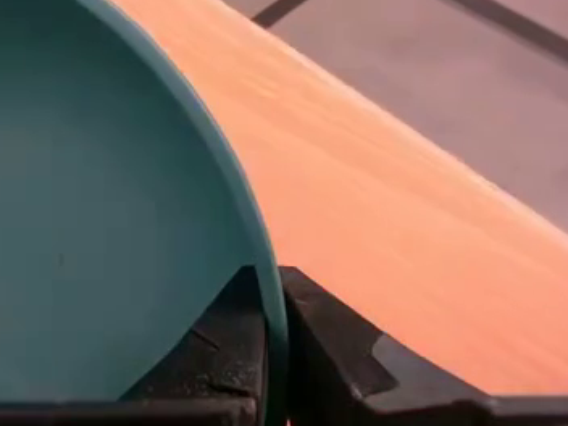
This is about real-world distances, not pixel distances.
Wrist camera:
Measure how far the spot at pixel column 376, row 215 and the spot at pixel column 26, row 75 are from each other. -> Roughly 13.1 cm.
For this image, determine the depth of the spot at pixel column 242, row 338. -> 7.3 cm.
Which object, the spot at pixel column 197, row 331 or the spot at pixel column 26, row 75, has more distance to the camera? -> the spot at pixel column 26, row 75
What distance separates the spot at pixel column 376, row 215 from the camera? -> That's 19.8 cm.
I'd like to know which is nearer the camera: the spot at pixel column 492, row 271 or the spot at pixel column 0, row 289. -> It's the spot at pixel column 0, row 289.
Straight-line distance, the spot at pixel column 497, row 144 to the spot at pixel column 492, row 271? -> About 125.2 cm.
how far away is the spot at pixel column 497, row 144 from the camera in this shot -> Around 133.9 cm.
